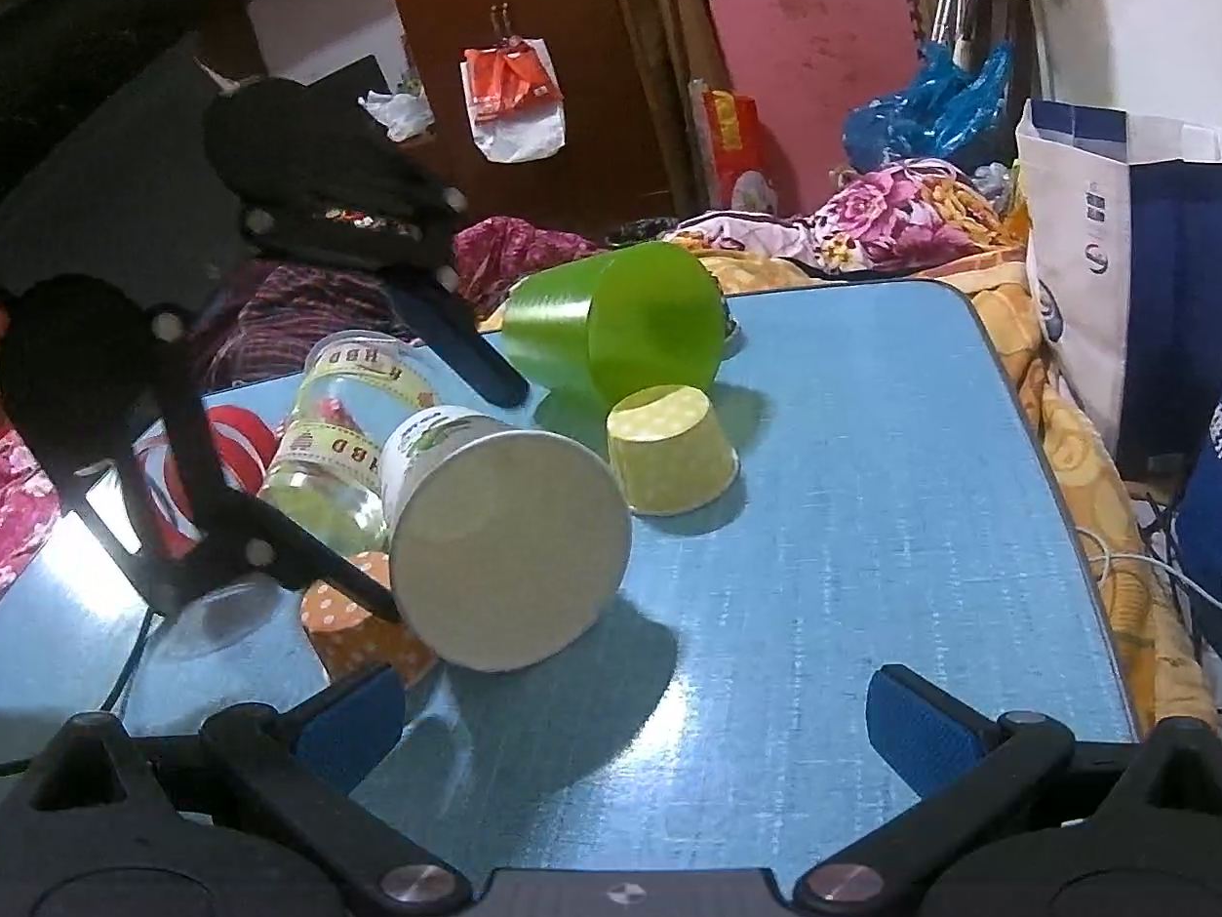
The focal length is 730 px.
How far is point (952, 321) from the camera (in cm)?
32.0
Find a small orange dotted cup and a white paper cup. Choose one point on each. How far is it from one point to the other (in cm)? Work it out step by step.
Small orange dotted cup: pixel (350, 640), depth ≈ 20.9 cm
White paper cup: pixel (507, 526), depth ≈ 19.3 cm
Difference in the image plane ≈ 6.4 cm
Depth difference = 20.9 − 19.3 = 1.6 cm
Distance = √(difference in the image plane² + depth difference²) = √(6.4² + 1.6²) = 6.6 cm
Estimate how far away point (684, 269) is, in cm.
29.0
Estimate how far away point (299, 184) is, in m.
0.17
